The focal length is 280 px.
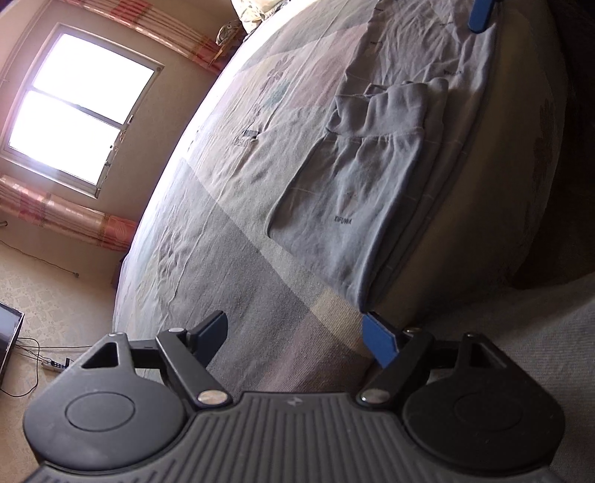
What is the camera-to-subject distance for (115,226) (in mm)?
2149

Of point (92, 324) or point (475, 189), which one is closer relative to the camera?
point (475, 189)

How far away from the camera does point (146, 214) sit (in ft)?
4.09

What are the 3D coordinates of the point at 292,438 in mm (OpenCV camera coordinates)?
(-1, 39, 48)

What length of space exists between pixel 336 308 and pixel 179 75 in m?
2.71

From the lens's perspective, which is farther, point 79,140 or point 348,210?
point 79,140

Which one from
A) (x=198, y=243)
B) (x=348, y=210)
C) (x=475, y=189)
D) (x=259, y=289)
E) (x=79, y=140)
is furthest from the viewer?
(x=79, y=140)

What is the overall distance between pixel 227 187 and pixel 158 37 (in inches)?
96.06

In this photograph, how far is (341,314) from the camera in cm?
17.4

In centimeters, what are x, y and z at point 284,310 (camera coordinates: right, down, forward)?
(-0.8, 4.7, 21.4)

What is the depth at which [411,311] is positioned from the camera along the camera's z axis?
15.6 cm

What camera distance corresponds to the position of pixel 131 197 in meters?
2.27

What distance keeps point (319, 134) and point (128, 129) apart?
2560 millimetres

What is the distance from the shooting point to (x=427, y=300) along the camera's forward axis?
0.16 metres

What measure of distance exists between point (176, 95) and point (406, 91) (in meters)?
2.61

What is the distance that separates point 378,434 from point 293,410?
2.0 centimetres

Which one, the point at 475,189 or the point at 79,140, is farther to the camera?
the point at 79,140

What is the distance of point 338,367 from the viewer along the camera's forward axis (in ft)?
0.55

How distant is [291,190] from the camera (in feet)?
0.82

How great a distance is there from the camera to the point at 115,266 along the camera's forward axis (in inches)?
92.09

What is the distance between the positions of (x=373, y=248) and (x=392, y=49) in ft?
0.72

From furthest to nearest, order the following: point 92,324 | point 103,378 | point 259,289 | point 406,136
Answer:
point 92,324 → point 259,289 → point 406,136 → point 103,378

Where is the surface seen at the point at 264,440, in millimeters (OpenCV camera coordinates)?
(-6, 39, 47)
